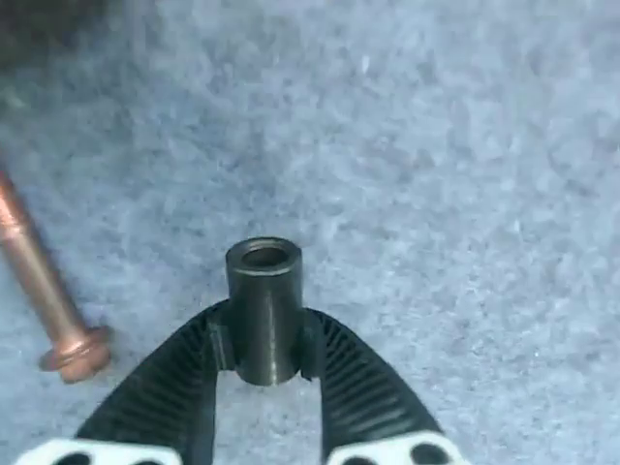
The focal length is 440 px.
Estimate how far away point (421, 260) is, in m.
0.127
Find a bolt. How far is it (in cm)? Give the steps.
Pixel: (40, 292)
Edge pixels: (21, 200), (85, 378)
Size in the image = √((85 − 21)² + (378 − 200)²) = 189 px
Actual size ≈ 5.2 cm
Distance = focal length × actual size ÷ size in the image = 440 × 5.2 ÷ 189 = 12.1 cm
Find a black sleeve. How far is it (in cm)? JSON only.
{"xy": [264, 310], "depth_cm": 10.2}
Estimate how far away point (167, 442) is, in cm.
7.6
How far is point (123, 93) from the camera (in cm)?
11.3
